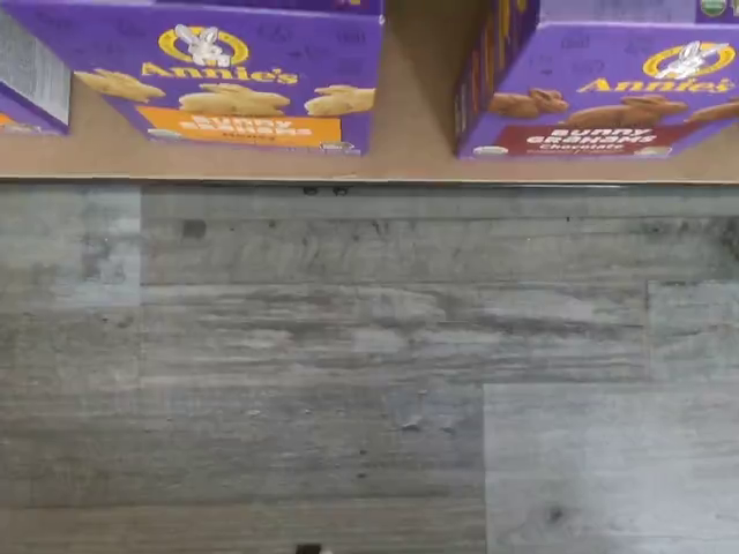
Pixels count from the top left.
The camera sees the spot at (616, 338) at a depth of 0.517 meters.
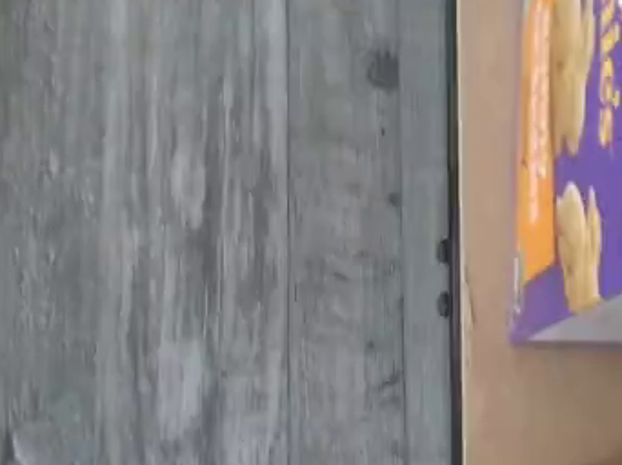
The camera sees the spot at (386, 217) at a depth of 0.457 meters.
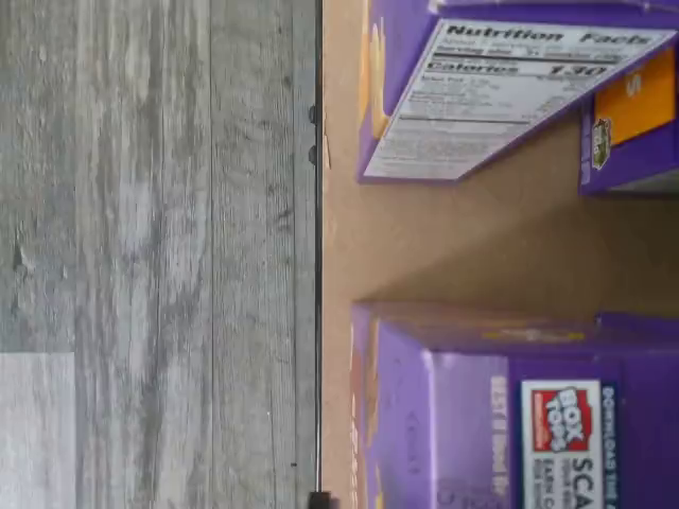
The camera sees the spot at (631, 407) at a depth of 0.102 meters.
